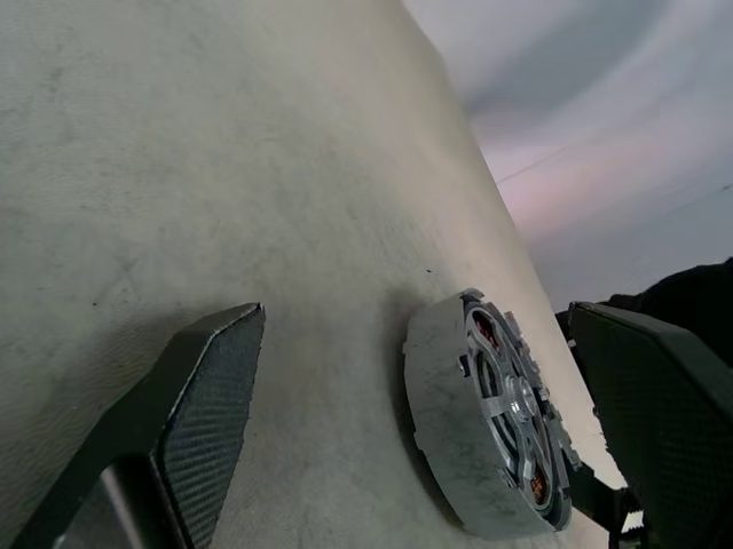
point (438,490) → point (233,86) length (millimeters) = 165
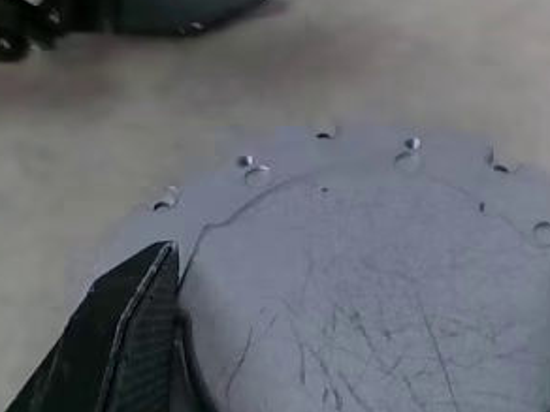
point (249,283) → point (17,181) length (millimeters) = 124
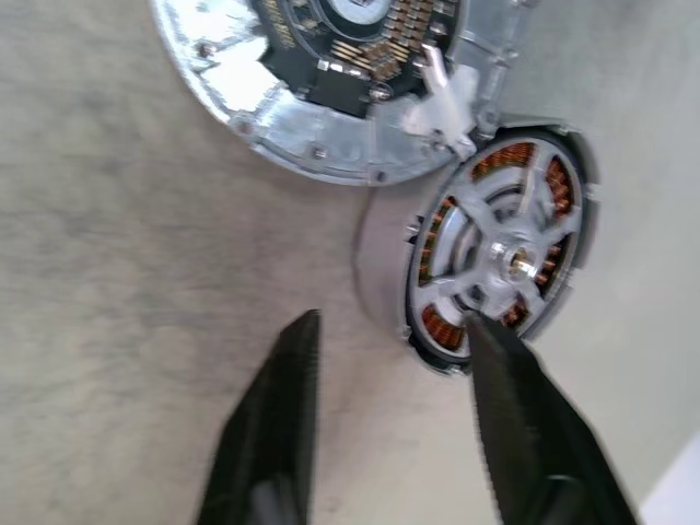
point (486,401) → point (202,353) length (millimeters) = 90
